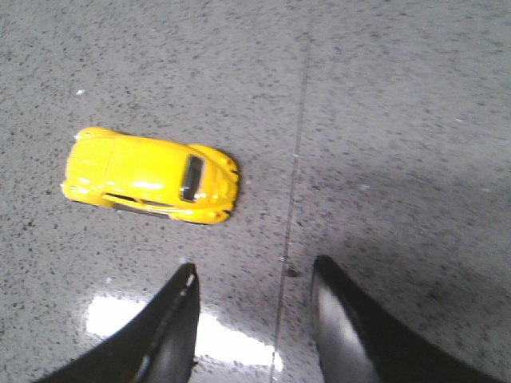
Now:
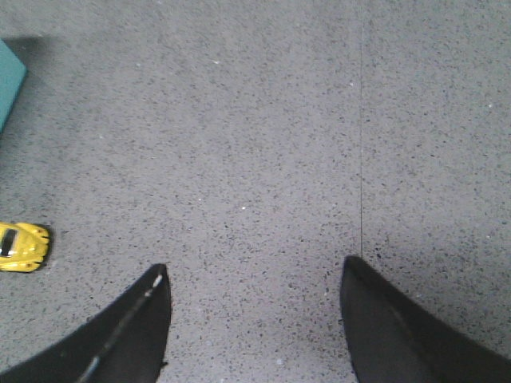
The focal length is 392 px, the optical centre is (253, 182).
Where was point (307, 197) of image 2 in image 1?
[240, 60]
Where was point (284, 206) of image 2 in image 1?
[208, 69]
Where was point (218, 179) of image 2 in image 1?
[124, 29]
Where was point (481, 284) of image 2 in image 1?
[441, 177]
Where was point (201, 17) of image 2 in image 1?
out of view
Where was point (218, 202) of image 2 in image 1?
[121, 59]
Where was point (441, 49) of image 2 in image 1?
out of view
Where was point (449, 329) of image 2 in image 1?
on the gripper
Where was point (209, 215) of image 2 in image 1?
[108, 75]
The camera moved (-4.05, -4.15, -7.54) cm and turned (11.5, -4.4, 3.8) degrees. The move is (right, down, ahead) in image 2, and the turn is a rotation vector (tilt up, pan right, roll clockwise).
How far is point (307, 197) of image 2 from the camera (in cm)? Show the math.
In image 1: (240, 60)
Lens distortion: small
Without the rotation = (240, 60) rotated by (-11.5, 4.4, -3.8) degrees = (265, 142)
Parallax in y = 142 - 197 = -55 px
Pixels from centre = 142 - 182 = -40 px
Depth = (focal length * move down - pixels from centre * move ahead) / parallax = (392 * (-4.15) - (-40) * (-7.54)) / (-55) = (-1626.8 - 301.6) / (-55) = -1928.4 / (-55) = 35.1 cm
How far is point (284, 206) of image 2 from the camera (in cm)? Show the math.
In image 1: (208, 69)
Lens distortion: small
Without the rotation = (208, 69) rotated by (-11.5, 4.4, -3.8) degrees = (235, 153)
Parallax in y = 153 - 206 = -53 px
Pixels from centre = 153 - 182 = -29 px
Depth = (focal length * move down - pixels from centre * move ahead) / parallax = (392 * (-4.15) - (-29) * (-7.54)) / (-53) = (-1626.8 - 218.66) / (-53) = -1845.46 / (-53) = 34.8 cm
